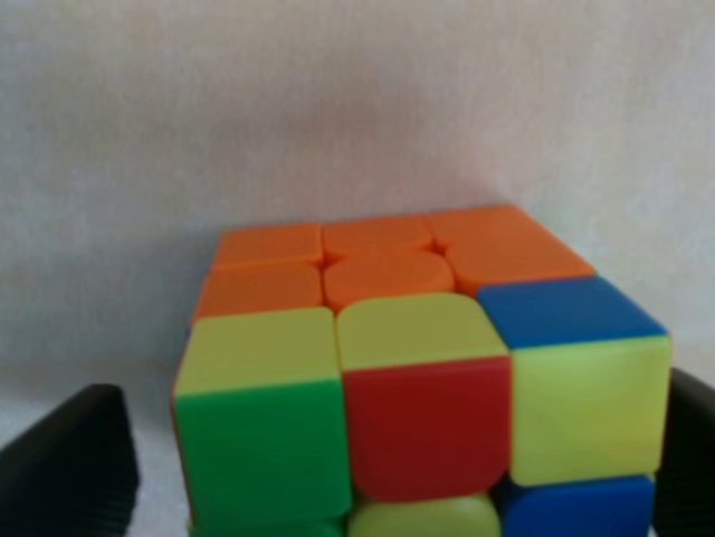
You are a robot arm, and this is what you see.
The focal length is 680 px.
**the depth at the puzzle cube at pixel x=413, y=392?
[A] 1.7 inches [B] 3.2 inches**
B

**What's the length of the vector from the puzzle cube at pixel x=413, y=392 to point x=170, y=152?
[A] 2.6 inches [B] 13.1 inches [C] 4.4 inches [D] 7.6 inches**
A

**Can you tell how far point x=415, y=121 is from the camera?
[A] 3.0 inches [B] 4.7 inches [C] 1.9 inches [D] 7.4 inches**
B

**How far back from the lens is point x=435, y=270?
[A] 4.0 inches [B] 8.5 inches [C] 18.4 inches**
A

**Can you tell how far point x=415, y=242 is from the camera?
[A] 4.5 inches [B] 3.0 inches**
A

